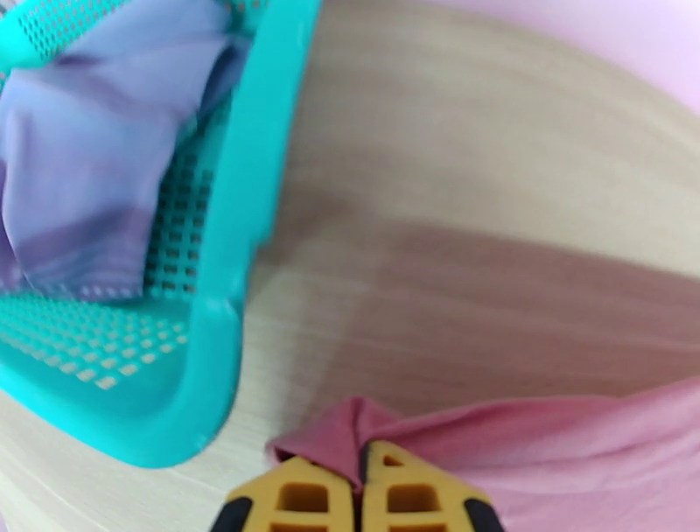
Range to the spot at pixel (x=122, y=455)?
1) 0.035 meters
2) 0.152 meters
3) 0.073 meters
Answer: 3
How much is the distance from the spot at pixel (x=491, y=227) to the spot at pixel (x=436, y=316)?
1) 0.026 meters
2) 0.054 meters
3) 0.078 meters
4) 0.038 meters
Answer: 2
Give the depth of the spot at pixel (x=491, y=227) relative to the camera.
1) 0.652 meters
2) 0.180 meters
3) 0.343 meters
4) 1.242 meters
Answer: 2
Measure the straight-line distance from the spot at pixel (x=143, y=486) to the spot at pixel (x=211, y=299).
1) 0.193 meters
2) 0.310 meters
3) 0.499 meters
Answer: 1
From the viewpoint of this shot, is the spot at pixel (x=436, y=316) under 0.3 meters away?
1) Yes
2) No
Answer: 1
